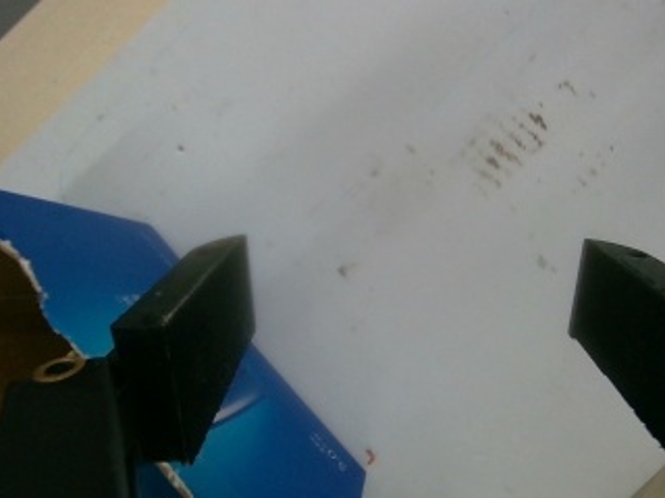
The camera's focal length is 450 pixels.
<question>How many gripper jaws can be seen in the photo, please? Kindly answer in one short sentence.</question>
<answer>Two gripper jaws can be seen.</answer>
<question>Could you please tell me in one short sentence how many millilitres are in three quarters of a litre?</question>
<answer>There are 750 millilitres in three quarters of a litre.</answer>
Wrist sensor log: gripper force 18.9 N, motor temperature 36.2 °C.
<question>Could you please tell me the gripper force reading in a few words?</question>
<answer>18.9 N</answer>
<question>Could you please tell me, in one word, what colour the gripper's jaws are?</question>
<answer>Black</answer>
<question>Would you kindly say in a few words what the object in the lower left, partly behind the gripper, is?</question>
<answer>A torn blue cardboard box</answer>
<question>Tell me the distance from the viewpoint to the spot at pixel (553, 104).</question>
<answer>Its depth is about 31.5 cm.</answer>
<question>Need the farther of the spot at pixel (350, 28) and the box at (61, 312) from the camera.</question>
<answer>The spot at pixel (350, 28) is deeper.</answer>
